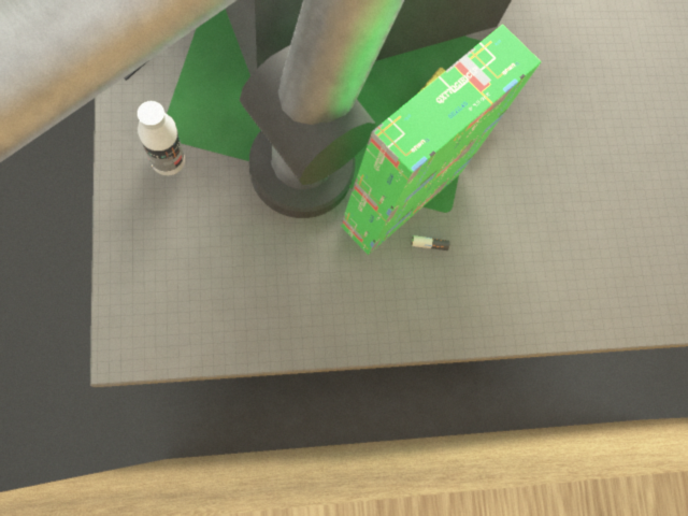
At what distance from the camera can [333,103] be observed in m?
0.676

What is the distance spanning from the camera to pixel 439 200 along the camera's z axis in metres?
0.933

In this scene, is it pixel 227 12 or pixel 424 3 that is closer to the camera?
pixel 424 3

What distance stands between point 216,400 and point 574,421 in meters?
0.821

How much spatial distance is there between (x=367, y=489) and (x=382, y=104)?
2.401 ft

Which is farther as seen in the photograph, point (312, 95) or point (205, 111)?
point (205, 111)

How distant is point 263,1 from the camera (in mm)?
750

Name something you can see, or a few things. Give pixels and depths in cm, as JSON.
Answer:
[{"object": "box", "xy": [434, 137], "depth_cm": 63.4}, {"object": "bottle", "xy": [160, 139], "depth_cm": 80.3}, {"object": "battery", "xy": [430, 243], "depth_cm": 90.1}]

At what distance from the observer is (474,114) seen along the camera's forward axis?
0.644m

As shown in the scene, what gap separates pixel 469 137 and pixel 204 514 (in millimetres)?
542

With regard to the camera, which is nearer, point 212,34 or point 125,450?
point 212,34

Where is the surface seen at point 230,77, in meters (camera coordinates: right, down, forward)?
(-0.160, -0.254, 0.947)

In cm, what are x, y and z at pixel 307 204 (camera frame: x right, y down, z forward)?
(-4.7, -6.9, 87.4)

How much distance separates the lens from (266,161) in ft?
2.898

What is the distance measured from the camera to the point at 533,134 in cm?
97.6

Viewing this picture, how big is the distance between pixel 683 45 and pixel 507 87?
0.560 meters

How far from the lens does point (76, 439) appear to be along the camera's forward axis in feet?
4.695

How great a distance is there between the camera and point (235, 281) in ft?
2.868
